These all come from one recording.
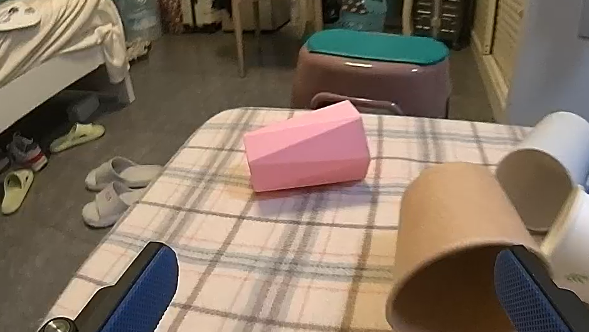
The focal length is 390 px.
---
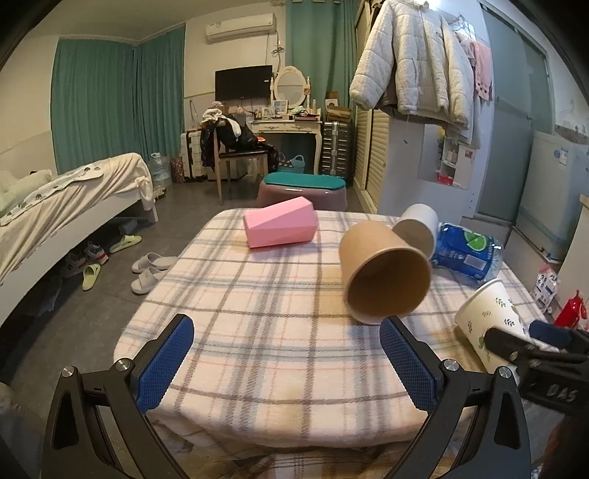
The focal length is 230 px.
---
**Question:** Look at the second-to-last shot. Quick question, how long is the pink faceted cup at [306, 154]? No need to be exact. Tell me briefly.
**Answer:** I'd put the pink faceted cup at [306, 154] at 0.10 m.

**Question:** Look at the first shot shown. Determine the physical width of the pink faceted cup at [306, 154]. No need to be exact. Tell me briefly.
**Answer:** Somewhere near 0.06 m.

